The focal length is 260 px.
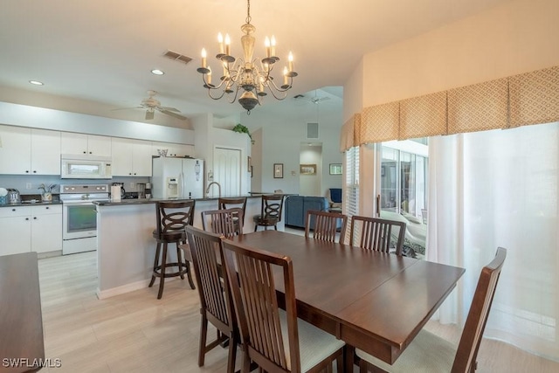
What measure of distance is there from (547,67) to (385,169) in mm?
1498

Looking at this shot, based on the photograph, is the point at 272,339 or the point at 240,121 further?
the point at 240,121

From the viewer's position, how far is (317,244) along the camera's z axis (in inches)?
89.4

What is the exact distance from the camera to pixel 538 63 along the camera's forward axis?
1.92m

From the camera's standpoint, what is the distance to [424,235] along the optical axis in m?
2.66

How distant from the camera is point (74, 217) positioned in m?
4.44

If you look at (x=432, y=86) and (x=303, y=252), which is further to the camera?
(x=432, y=86)

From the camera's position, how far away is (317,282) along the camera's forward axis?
4.64ft

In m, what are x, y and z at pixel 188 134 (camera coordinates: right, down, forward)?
(-2.06, -1.16, 5.88)

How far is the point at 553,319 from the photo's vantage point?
1.92 m

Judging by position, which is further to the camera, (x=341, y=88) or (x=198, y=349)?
(x=341, y=88)

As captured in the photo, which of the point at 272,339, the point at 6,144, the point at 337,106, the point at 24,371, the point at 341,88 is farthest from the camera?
the point at 337,106

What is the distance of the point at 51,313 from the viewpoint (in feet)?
8.36

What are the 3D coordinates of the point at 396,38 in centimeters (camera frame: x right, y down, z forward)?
(117, -148, 261)

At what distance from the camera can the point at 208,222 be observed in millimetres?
3682

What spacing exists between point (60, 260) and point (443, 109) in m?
5.54

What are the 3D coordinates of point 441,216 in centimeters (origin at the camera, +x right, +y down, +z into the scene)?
(151, 28, 243)

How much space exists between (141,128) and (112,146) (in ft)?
2.09

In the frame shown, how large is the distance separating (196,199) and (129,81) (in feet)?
6.62

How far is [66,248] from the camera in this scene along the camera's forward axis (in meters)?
4.39

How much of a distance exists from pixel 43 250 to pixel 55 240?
0.65ft

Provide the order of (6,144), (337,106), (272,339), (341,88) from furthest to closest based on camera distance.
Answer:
(337,106) > (341,88) > (6,144) > (272,339)

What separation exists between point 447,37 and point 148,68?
3328mm
